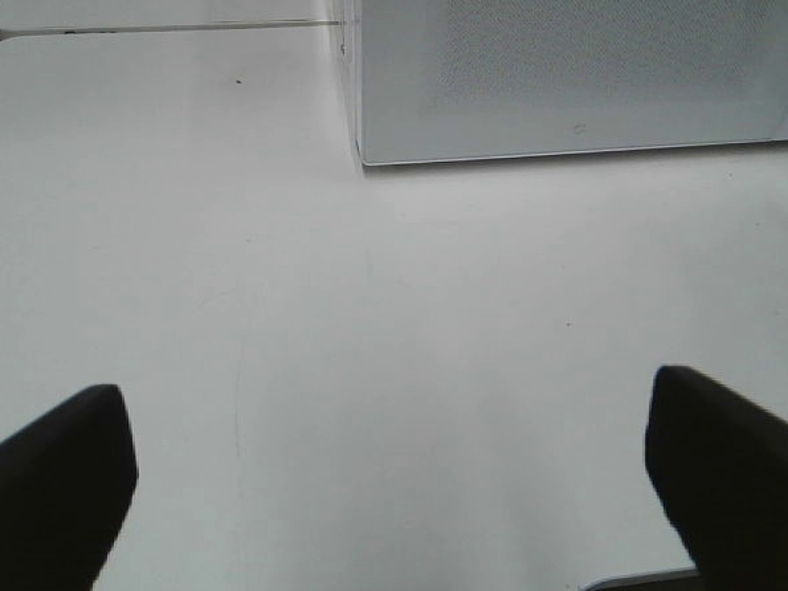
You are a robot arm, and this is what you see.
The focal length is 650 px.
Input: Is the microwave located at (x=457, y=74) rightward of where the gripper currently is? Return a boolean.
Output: True
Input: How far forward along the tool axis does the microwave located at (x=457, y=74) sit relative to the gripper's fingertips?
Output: Approx. 39.5 centimetres
